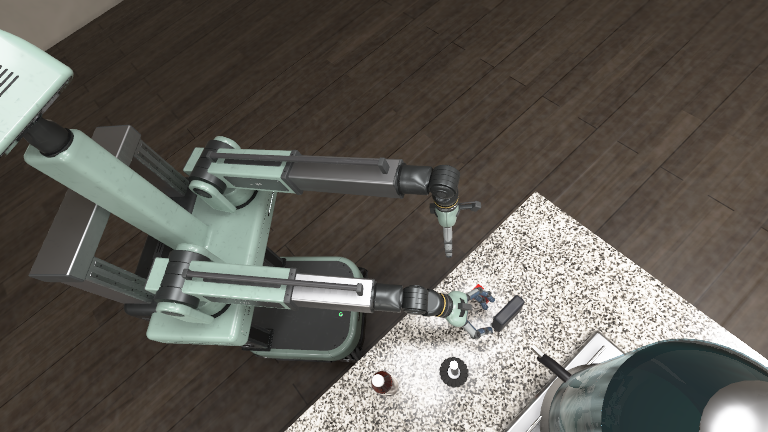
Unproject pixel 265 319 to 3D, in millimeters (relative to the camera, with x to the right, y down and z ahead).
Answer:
(-563, 492, 1924)

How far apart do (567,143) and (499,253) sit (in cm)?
142.3

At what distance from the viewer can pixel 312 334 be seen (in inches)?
73.00

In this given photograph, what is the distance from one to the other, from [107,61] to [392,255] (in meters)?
3.104

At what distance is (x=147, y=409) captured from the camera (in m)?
2.091

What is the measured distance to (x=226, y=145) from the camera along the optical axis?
1164mm

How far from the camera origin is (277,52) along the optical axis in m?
3.141

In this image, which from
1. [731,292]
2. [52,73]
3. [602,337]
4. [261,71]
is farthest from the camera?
[261,71]

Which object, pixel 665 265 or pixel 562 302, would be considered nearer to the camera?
pixel 562 302

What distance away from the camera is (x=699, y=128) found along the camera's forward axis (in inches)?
89.21

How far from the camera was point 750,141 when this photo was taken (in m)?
2.183

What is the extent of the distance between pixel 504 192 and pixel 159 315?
1796 millimetres

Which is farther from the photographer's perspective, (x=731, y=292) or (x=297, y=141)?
(x=297, y=141)

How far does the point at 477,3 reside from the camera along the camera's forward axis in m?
3.008

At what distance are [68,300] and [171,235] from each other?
1948mm

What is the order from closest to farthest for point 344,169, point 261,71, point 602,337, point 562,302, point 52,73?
point 52,73, point 344,169, point 602,337, point 562,302, point 261,71

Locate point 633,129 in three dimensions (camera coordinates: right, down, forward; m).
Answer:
(1.438, -0.499, 2.332)

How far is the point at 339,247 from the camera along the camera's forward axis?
2315 millimetres

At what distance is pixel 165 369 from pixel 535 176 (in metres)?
2.292

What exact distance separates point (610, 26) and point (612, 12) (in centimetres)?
13.6

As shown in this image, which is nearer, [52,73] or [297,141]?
[52,73]

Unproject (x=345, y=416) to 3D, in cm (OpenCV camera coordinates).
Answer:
(-10.7, 55.8, 112.6)

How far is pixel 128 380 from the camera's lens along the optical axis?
217.7cm
